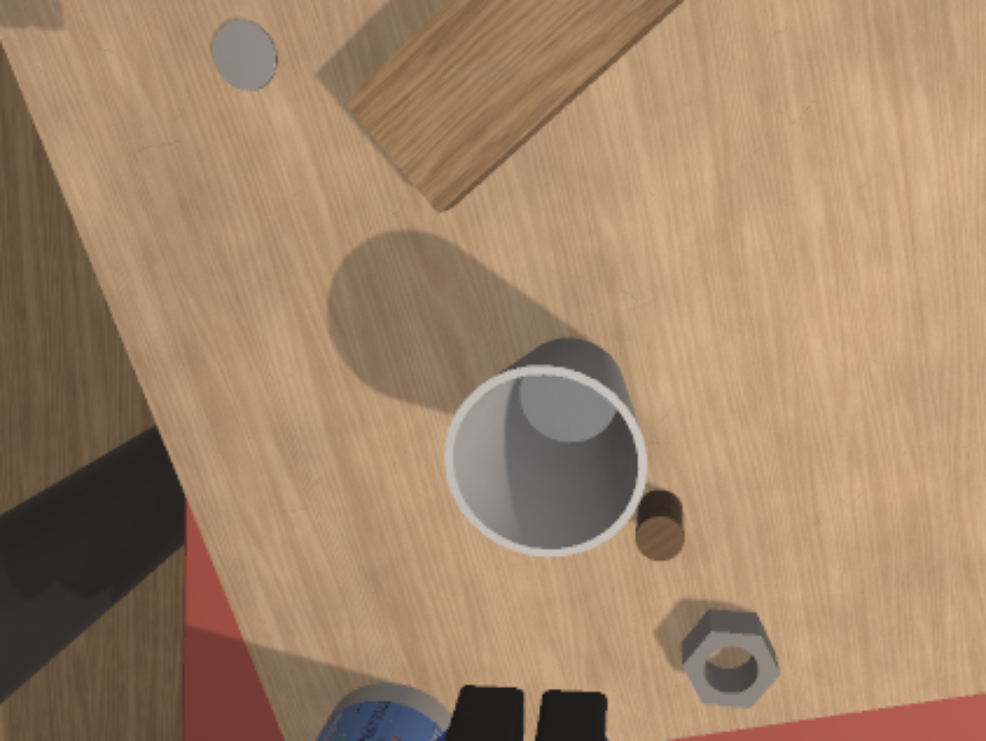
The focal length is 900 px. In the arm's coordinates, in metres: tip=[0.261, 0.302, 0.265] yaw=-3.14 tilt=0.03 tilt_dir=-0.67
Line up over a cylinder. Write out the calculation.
Cylinder: at (660, 524)
Spot straight below the gripper: (617, 322)
Error right in the image ≈ 0.023 m
Error up in the image ≈ -0.077 m
Image right, in the arm's axes = (cos(yaw), sin(yaw)) = (cos(-3.14), sin(-3.14)) = (-1.000, -0.002)
Image up, in the arm's axes = (-sin(yaw), cos(yaw)) = (0.002, -1.000)
Move = error right × image right + error up × image up = 0.023 × (-1.000, -0.002) + (-0.077) × (0.002, -1.000) = (-0.023, 0.077) m
New position = tip + move = (0.261, 0.302) + (-0.023, 0.077) = (0.238, 0.379) m
Distance to move = √((-0.023)² + 0.077²) = 0.080 m
Lined up already (within 0.02 m)? 0.080 ≥ 0.02, so no
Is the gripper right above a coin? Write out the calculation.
Coin: at (244, 54)
Spot straight below the gripper: (617, 322)
Error right in the image ≈ -0.149 m
Error up in the image ≈ 0.095 m
Image right, in the arm's axes = (cos(yaw), sin(yaw)) = (cos(-3.14), sin(-3.14)) = (-1.000, -0.002)
Image up, in the arm's axes = (-sin(yaw), cos(yaw)) = (0.002, -1.000)
Move = error right × image right + error up × image up = -0.149 × (-1.000, -0.002) + 0.095 × (0.002, -1.000) = (0.149, -0.095) m
New position = tip + move = (0.261, 0.302) + (0.149, -0.095) = (0.410, 0.207) m
Distance to move = √(0.149² + (-0.095)²) = 0.177 m
Lined up (within 0.02 m)? 0.177 ≥ 0.02, so no
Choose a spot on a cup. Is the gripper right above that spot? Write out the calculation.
Cup: at (547, 452)
Spot straight below the gripper: (617, 322)
Error right in the image ≈ -0.026 m
Error up in the image ≈ -0.054 m
Image right, in the arm's axes = (cos(yaw), sin(yaw)) = (cos(-3.14), sin(-3.14)) = (-1.000, -0.002)
Image up, in the arm's axes = (-sin(yaw), cos(yaw)) = (0.002, -1.000)
Move = error right × image right + error up × image up = -0.026 × (-1.000, -0.002) + (-0.054) × (0.002, -1.000) = (0.026, 0.054) m
New position = tip + move = (0.261, 0.302) + (0.026, 0.054) = (0.287, 0.356) m
Distance to move = √(0.026² + 0.054²) = 0.060 m
Lined up (within 0.02 m)? 0.060 ≥ 0.02, so no
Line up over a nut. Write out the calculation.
Nut: at (737, 679)
Spot straight below the gripper: (617, 322)
Error right in the image ≈ 0.065 m
Error up in the image ≈ -0.163 m
Image right, in the arm's axes = (cos(yaw), sin(yaw)) = (cos(-3.14), sin(-3.14)) = (-1.000, -0.002)
Image up, in the arm's axes = (-sin(yaw), cos(yaw)) = (0.002, -1.000)
Move = error right × image right + error up × image up = 0.065 × (-1.000, -0.002) + (-0.163) × (0.002, -1.000) = (-0.065, 0.163) m
New position = tip + move = (0.261, 0.302) + (-0.065, 0.163) = (0.196, 0.465) m
Distance to move = √((-0.065)² + 0.163²) = 0.175 m
Lined up already (within 0.02 m)? 0.175 ≥ 0.02, so no
